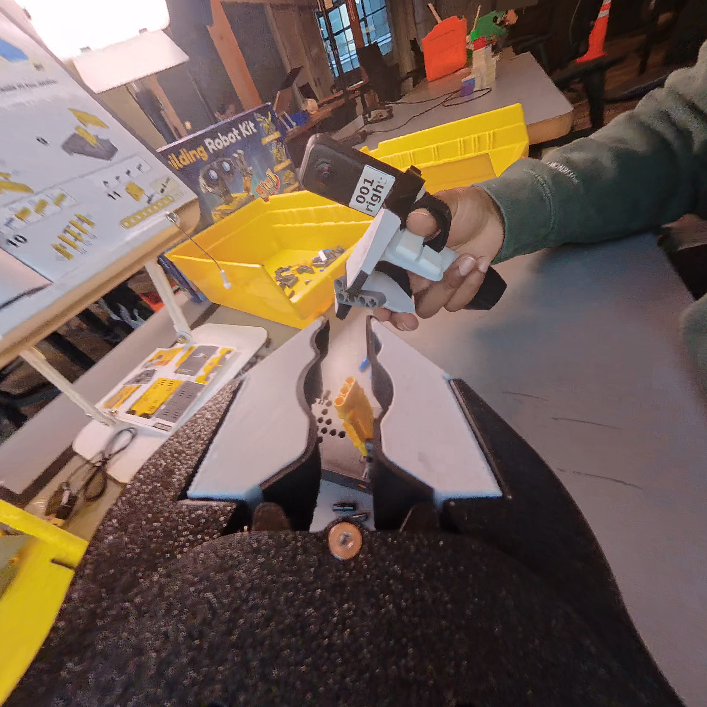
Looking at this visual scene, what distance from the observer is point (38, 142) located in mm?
261

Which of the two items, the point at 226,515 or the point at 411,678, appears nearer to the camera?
the point at 411,678

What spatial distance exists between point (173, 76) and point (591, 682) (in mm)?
4338

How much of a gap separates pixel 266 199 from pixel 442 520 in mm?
648

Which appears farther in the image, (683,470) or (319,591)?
(683,470)

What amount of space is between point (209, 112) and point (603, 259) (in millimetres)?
2421

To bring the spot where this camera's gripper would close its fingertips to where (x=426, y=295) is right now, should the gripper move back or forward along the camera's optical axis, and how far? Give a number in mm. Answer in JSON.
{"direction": "forward", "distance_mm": 98}

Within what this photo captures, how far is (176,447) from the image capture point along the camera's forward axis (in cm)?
7.3

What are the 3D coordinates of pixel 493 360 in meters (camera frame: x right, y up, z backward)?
(0.122, -0.006, -0.258)

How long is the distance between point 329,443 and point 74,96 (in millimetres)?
426

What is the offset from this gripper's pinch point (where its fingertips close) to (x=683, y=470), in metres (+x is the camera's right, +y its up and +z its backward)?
(0.184, -0.080, -0.013)

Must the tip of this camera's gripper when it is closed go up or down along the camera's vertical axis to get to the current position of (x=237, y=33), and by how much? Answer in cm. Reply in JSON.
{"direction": "up", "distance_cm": 446.2}

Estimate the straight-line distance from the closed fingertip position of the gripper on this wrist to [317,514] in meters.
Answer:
0.14

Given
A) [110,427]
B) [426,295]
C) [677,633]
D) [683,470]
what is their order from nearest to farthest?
[677,633], [683,470], [426,295], [110,427]

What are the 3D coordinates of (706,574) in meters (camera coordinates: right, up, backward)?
(0.162, -0.102, -0.136)

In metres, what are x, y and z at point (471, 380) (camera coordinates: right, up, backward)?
(0.100, -0.023, -0.251)

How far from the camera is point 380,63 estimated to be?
8.307 ft

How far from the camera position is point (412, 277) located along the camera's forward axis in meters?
0.25

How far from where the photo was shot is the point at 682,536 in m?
0.15

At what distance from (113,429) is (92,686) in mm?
402

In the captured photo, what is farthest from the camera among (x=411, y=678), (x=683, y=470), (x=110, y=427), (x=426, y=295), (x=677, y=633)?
(x=110, y=427)

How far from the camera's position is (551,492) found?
0.06 meters

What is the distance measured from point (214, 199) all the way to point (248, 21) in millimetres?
5966

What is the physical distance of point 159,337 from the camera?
1.667 feet

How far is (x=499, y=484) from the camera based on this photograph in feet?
0.22

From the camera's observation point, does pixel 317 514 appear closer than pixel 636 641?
No

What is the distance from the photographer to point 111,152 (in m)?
0.30
